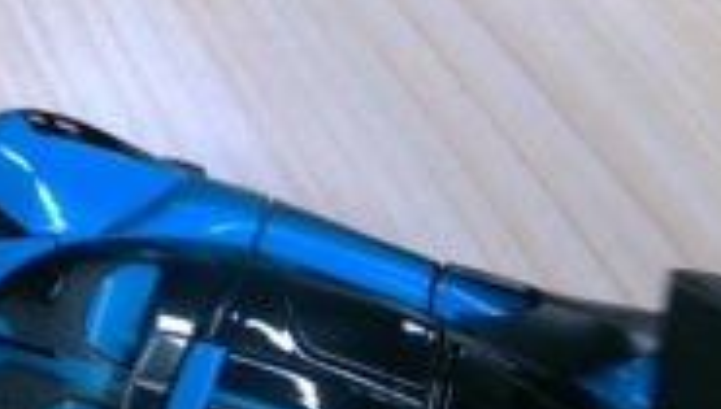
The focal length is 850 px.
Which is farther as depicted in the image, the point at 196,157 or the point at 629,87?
the point at 629,87

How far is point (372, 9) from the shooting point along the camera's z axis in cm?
16.4

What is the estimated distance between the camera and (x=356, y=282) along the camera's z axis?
110 millimetres

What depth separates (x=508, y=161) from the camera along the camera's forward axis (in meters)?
0.154

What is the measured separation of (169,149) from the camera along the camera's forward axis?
0.470ft

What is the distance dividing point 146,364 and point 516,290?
4.9cm

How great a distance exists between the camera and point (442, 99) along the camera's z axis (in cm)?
15.8

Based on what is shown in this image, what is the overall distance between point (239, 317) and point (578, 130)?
0.084 m

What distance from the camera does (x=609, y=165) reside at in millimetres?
158

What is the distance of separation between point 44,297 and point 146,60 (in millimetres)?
61

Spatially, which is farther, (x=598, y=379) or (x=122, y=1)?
(x=122, y=1)

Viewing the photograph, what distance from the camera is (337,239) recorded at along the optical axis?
115 mm

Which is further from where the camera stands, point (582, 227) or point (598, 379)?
point (582, 227)

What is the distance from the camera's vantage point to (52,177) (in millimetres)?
110

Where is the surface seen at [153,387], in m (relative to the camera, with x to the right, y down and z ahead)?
(-0.024, 0.021, 0.095)

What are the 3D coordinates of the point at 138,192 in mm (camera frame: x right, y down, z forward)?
(-30, -2, 111)

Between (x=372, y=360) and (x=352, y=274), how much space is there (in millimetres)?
15

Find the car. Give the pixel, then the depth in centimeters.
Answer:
(103,216), 10.9 centimeters
